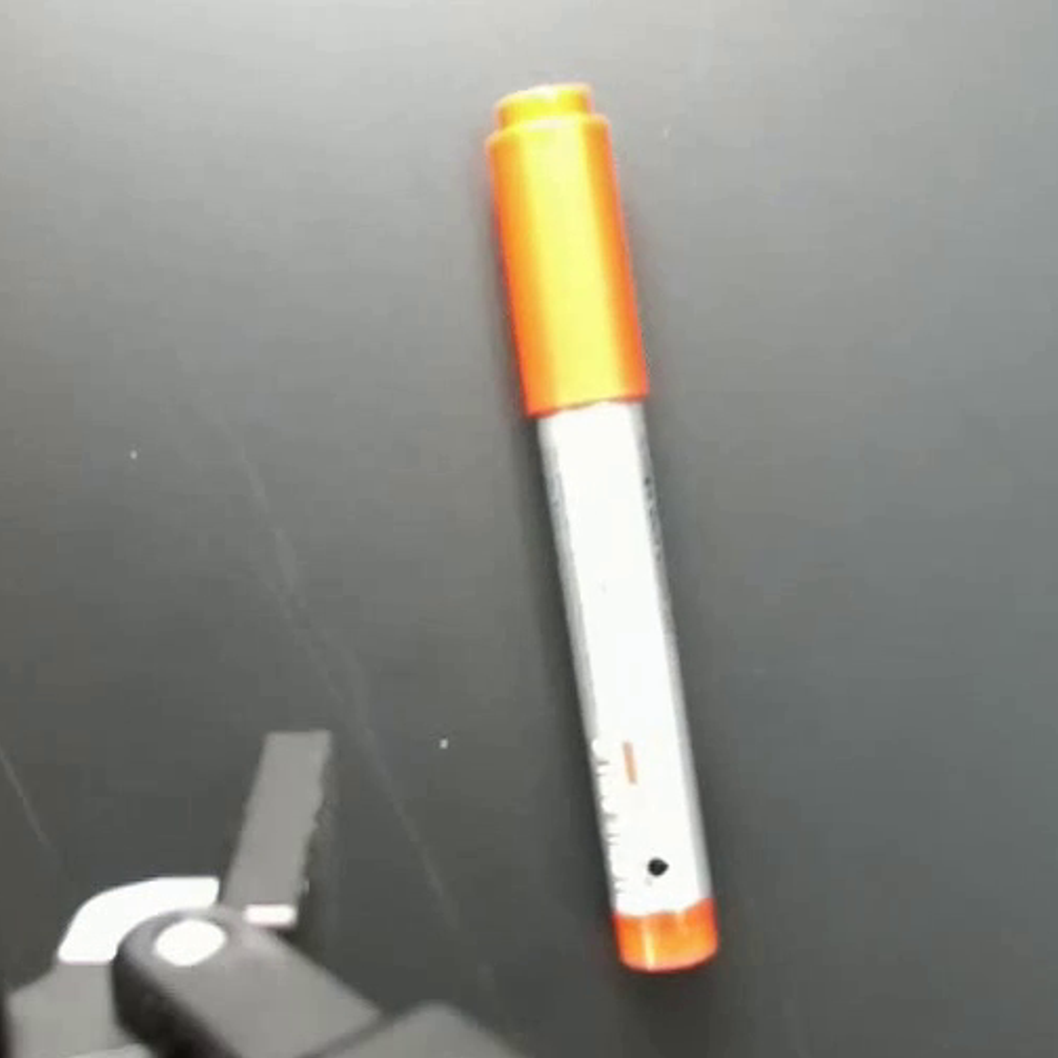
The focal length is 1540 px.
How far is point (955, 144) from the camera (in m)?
0.252
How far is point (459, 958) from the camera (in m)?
0.266
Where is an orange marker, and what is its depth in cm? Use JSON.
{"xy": [550, 146], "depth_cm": 23.6}
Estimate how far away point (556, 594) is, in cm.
26.0
